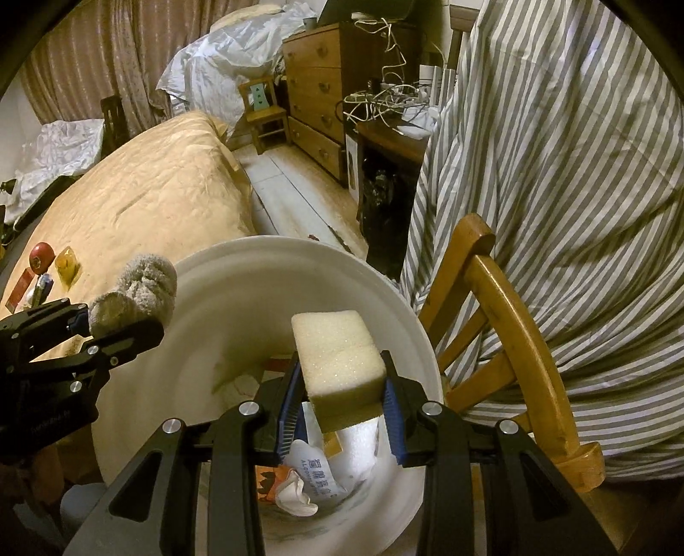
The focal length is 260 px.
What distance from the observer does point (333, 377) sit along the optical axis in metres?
0.093

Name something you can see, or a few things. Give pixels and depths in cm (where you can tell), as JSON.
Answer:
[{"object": "yellow wrapper", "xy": [68, 265]}, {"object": "bucket", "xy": [239, 273], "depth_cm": 21.5}, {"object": "rag", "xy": [137, 295], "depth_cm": 11.1}, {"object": "wooden chair", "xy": [508, 325], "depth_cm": 17.7}, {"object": "pale yellow sponge", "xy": [337, 359], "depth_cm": 10.0}]

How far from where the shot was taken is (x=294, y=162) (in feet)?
5.018

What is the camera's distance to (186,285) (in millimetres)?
199

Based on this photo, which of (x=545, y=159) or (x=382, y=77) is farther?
(x=382, y=77)

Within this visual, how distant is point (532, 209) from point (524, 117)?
0.158 metres

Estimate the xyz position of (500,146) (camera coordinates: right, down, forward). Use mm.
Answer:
(275, -246, 342)

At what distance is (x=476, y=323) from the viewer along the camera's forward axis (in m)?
0.230

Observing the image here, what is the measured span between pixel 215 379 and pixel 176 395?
2.44 inches

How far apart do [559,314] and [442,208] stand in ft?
1.056

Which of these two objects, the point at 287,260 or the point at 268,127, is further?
the point at 268,127

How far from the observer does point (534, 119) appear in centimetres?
25.9

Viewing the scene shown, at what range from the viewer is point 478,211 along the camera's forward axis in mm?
414

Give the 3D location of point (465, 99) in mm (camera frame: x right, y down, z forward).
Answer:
(254, -389, 387)

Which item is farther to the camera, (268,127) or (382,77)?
(268,127)

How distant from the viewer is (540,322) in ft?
1.213

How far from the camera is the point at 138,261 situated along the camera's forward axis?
0.121 m

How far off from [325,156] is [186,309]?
125.9 centimetres
